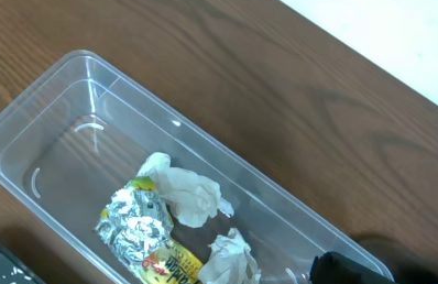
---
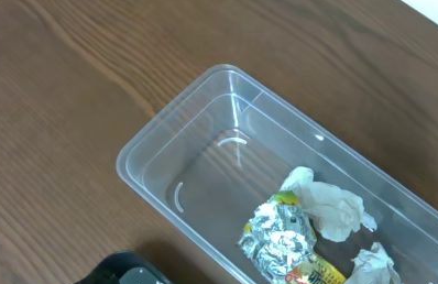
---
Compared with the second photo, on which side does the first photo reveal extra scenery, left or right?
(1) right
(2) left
(1) right
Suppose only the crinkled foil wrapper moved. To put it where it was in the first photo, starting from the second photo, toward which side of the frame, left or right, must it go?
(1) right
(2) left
(2) left
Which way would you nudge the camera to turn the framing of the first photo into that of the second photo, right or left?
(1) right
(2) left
(2) left
